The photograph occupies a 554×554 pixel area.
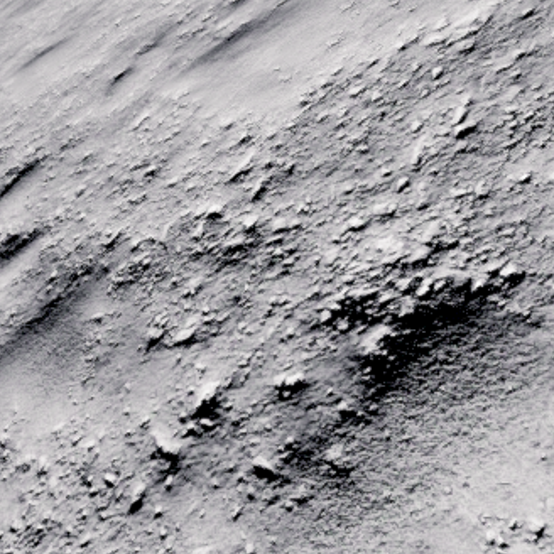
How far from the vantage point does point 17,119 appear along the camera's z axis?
5668mm

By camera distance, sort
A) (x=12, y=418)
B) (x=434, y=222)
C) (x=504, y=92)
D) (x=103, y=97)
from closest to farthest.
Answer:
(x=434, y=222) < (x=504, y=92) < (x=12, y=418) < (x=103, y=97)

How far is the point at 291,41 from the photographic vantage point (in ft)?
11.6

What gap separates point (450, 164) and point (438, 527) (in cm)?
131

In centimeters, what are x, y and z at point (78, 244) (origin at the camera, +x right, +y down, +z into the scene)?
(-134, -23, 345)

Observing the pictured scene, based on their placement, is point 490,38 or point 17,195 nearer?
point 490,38

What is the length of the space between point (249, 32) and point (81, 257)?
216 cm

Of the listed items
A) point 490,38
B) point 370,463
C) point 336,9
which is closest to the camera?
point 370,463

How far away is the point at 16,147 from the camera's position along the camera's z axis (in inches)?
204

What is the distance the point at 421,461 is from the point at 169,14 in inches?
197

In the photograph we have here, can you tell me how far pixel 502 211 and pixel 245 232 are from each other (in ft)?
3.66

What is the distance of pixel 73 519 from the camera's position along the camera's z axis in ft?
7.43

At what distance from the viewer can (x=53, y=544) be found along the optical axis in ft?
7.35

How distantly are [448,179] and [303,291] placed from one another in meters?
0.71

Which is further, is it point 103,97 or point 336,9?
point 103,97

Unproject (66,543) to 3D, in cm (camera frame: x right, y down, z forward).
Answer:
(-88, 109, 221)

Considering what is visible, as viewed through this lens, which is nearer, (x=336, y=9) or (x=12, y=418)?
(x=12, y=418)

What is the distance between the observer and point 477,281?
1.97 meters

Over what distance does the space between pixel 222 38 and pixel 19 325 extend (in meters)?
2.77

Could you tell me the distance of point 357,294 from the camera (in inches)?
85.2

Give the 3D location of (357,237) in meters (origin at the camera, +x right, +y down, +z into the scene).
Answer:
(0.31, -0.18, 2.31)

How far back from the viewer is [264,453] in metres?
2.01

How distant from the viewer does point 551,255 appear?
1.89 meters
